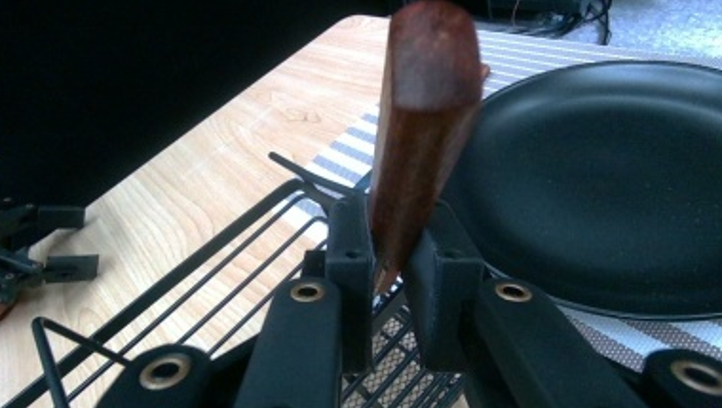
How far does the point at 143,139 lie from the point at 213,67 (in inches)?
10.48

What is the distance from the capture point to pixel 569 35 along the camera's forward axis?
1.43 metres

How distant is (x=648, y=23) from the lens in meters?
1.36

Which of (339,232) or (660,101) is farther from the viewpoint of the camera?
(660,101)

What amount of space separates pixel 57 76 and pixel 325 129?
78.6cm

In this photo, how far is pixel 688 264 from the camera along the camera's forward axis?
0.707 ft

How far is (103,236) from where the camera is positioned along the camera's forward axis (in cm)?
40.8

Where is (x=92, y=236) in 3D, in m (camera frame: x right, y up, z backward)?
(-0.278, -0.033, -0.414)

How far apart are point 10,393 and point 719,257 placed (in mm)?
474

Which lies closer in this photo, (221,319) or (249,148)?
(221,319)

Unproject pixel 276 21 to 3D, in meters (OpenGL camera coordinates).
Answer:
(-0.244, 0.524, -1.183)

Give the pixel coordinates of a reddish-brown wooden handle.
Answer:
(415, 126)

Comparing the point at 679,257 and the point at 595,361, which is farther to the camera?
the point at 679,257

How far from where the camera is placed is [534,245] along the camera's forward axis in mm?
250

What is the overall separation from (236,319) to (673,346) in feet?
0.84

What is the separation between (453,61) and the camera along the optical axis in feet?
0.17

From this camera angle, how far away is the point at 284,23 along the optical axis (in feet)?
3.94

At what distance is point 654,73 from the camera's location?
0.964ft
